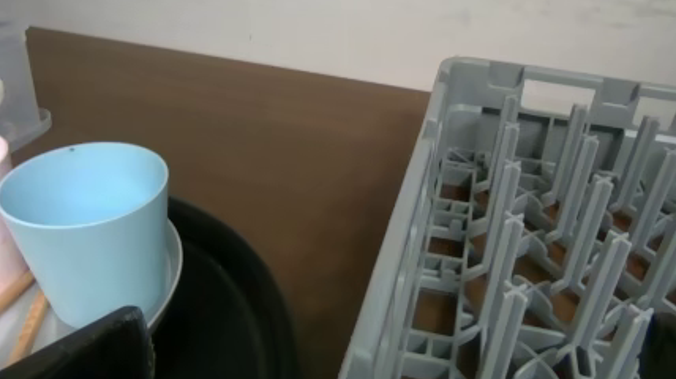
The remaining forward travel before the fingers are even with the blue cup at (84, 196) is 19.2 cm.
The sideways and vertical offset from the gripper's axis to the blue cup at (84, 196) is 18.6 cm to the left and 8.1 cm down.
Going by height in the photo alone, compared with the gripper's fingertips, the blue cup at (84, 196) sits higher.
